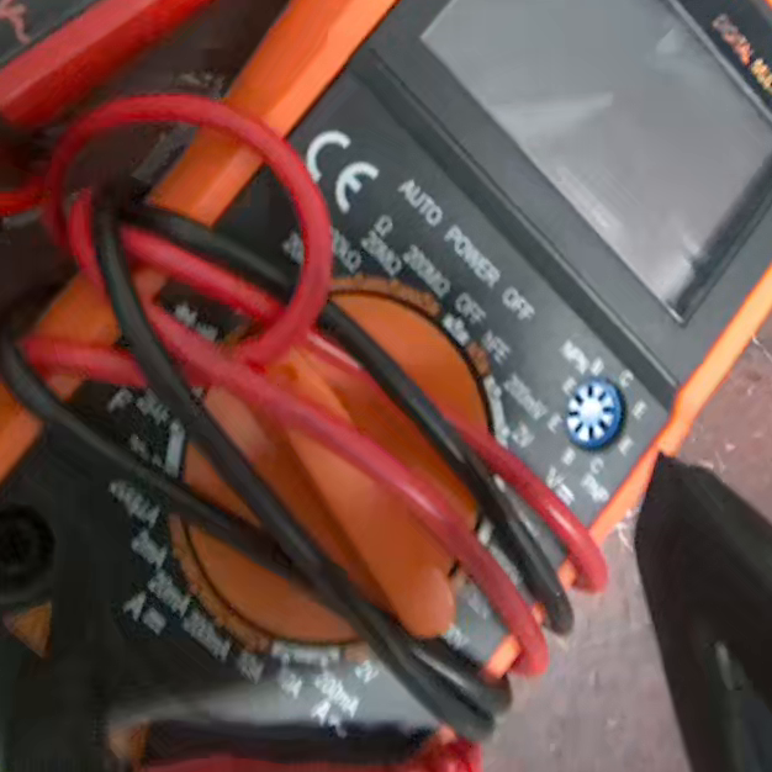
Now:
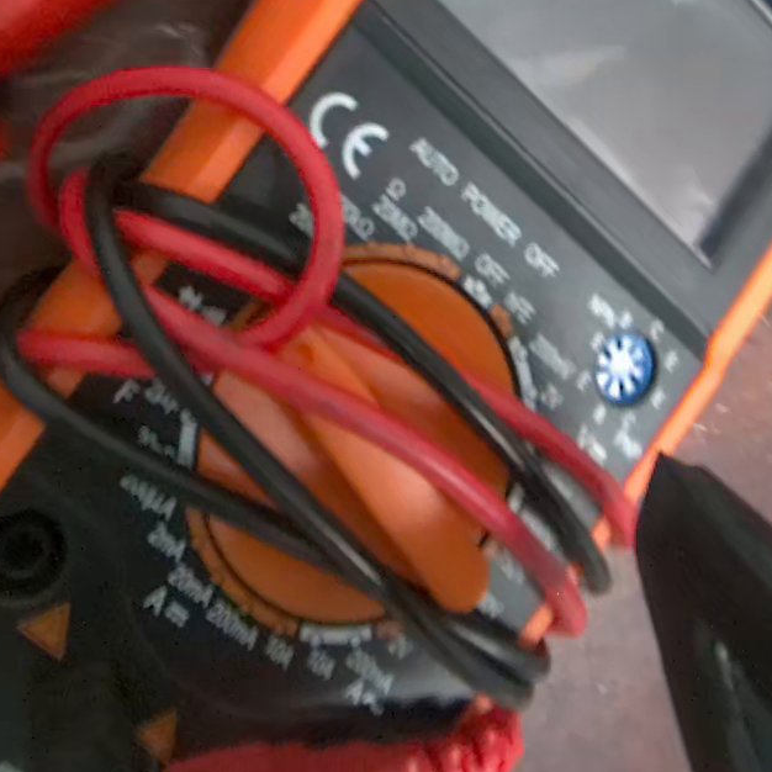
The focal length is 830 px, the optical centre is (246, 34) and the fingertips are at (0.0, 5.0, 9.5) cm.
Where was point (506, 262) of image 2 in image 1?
[484, 302]
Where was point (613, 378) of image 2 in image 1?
[583, 423]
